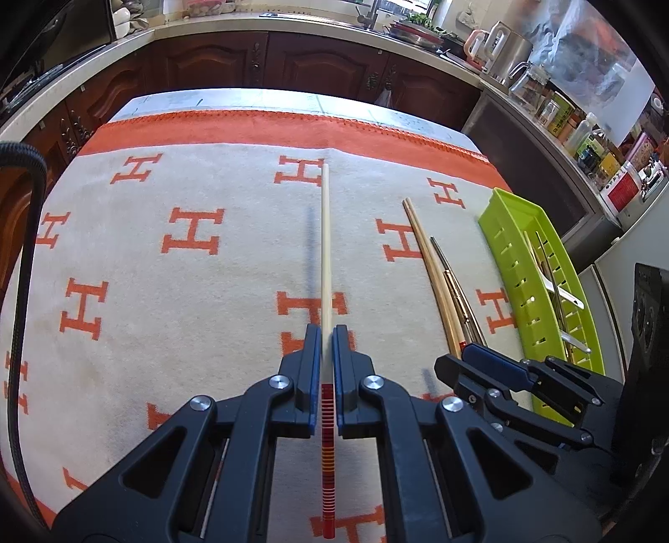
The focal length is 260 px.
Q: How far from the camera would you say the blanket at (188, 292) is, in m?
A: 0.152 metres
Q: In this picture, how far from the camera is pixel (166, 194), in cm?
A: 19.0 centimetres
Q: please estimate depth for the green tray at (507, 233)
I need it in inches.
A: 8.6 inches
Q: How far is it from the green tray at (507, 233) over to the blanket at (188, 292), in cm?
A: 29.1 centimetres
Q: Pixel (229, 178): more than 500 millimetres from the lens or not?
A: No
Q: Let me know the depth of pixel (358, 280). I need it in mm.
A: 187 millimetres
